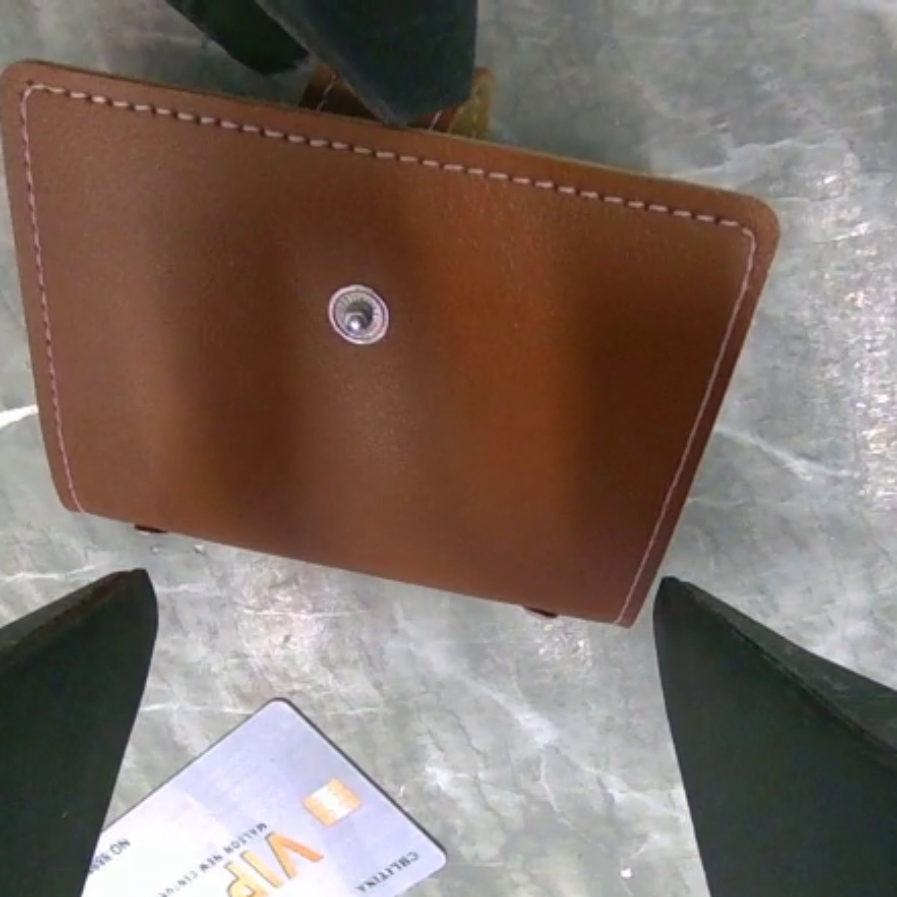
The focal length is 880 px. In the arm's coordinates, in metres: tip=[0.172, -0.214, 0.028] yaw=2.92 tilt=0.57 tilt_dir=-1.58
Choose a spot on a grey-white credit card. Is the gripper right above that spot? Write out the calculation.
Grey-white credit card: at (269, 845)
Spot straight below the gripper: (402, 592)
Error right in the image ≈ -0.034 m
Error up in the image ≈ -0.074 m
Image right, in the arm's axes = (cos(yaw), sin(yaw)) = (cos(2.92), sin(2.92)) = (-0.976, 0.220)
Image up, in the arm's axes = (-sin(yaw), cos(yaw)) = (-0.220, -0.976)
Move = error right × image right + error up × image up = -0.034 × (-0.976, 0.220) + (-0.074) × (-0.220, -0.976) = (0.049, 0.065) m
Target = tip + move = (0.172, -0.214) + (0.049, 0.065) = (0.221, -0.149) m
Length of the move = √(0.049² + 0.065²) = 0.081 m
Lined up (within 0.02 m)? 0.081 ≥ 0.02, so no
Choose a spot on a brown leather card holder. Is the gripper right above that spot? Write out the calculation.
Brown leather card holder: at (387, 330)
Spot straight below the gripper: (402, 592)
Error right in the image ≈ 0.001 m
Error up in the image ≈ 0.047 m
Image right, in the arm's axes = (cos(yaw), sin(yaw)) = (cos(2.92), sin(2.92)) = (-0.976, 0.220)
Image up, in the arm's axes = (-sin(yaw), cos(yaw)) = (-0.220, -0.976)
Move = error right × image right + error up × image up = 0.001 × (-0.976, 0.220) + 0.047 × (-0.220, -0.976) = (-0.011, -0.046) m
Target = tip + move = (0.172, -0.214) + (-0.011, -0.046) = (0.161, -0.260) m
Length of the move = √((-0.011)² + (-0.046)²) = 0.047 m
Lined up (within 0.02 m)? 0.047 ≥ 0.02, so no
